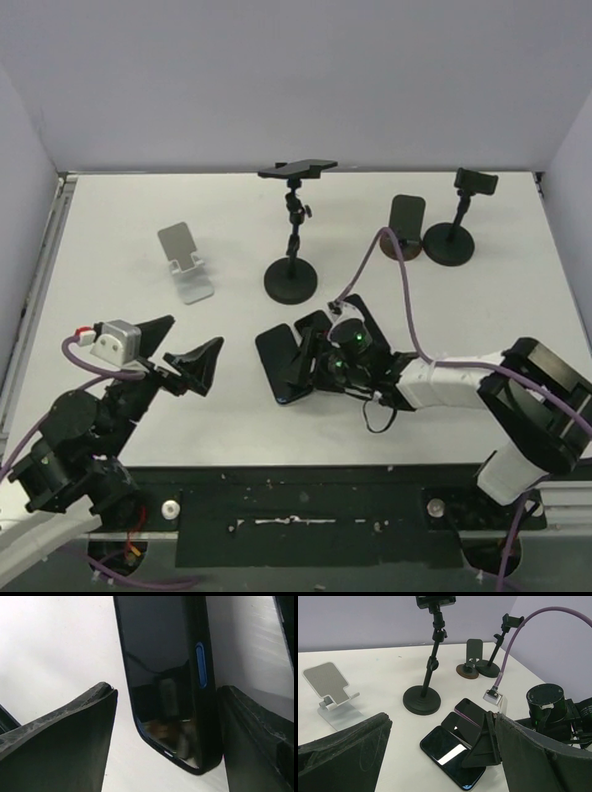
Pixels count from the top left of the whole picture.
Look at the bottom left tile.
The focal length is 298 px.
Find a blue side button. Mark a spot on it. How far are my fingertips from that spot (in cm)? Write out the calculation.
Where the fingertips would meet: pixel (165, 691), depth ~ 14.9 cm
Blue side button: pixel (201, 665), depth ~ 12.6 cm
Forward = object depth - fingertip depth = 12.6 - 14.9 = -2.3 cm
Right of the fingertips ~ 1.6 cm
Down from the fingertips ~ -1.4 cm
Straight-line distance = sqrt(forward**2 + right**2 + down**2) = sqrt((-2.3)**2 + 1.6**2 + (-1.4)**2) = 3.1 cm
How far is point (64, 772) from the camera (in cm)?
8.1
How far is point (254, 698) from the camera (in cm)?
13.6
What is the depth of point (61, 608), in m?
0.236
